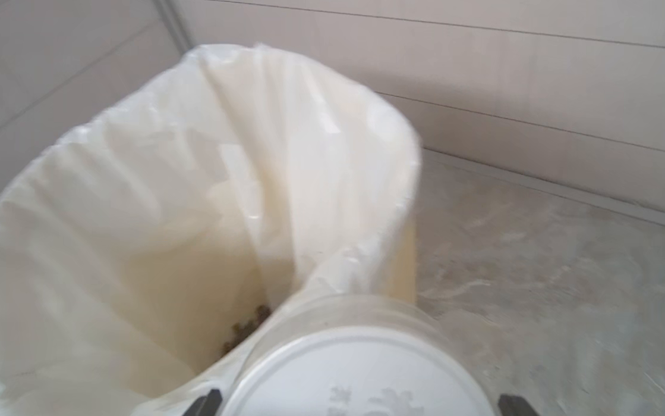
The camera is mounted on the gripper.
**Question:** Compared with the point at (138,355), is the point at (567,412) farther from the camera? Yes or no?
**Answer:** Yes

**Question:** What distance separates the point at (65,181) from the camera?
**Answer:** 12.3 inches

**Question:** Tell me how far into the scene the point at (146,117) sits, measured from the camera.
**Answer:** 12.9 inches

